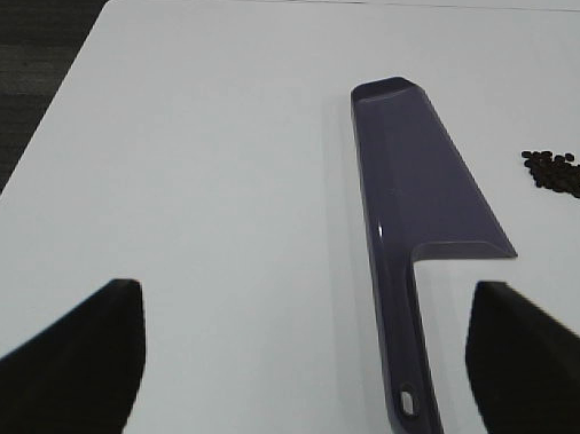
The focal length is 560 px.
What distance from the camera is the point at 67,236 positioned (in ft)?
1.46

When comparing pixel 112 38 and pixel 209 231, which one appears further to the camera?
pixel 112 38

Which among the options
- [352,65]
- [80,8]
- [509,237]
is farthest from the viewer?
[80,8]

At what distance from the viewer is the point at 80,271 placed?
425 millimetres

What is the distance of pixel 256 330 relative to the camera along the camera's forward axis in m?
0.40

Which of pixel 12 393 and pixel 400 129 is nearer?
pixel 12 393

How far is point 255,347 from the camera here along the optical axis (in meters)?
0.39

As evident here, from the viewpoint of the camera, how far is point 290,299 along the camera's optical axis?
40.9 cm

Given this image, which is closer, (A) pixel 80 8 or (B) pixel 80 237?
(B) pixel 80 237

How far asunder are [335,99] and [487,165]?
0.15 metres

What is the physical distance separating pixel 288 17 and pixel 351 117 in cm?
17.2

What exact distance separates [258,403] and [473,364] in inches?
10.51

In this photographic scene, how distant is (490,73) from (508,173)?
5.29 inches

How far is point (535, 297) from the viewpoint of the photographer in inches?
15.96

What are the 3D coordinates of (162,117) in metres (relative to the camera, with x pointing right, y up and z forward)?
(-0.118, 0.092, 0.522)

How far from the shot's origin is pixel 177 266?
0.43 m

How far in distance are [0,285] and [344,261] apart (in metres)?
0.25

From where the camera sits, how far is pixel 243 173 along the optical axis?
1.573 feet

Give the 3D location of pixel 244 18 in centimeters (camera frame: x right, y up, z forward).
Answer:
(-5.0, 22.0, 61.6)

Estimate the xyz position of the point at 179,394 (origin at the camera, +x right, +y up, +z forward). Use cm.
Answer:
(-6.9, -11.1, 37.0)

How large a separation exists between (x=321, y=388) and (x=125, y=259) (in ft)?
0.57

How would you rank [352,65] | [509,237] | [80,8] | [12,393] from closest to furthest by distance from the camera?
[12,393] < [509,237] < [352,65] < [80,8]

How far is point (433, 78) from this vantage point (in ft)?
1.81
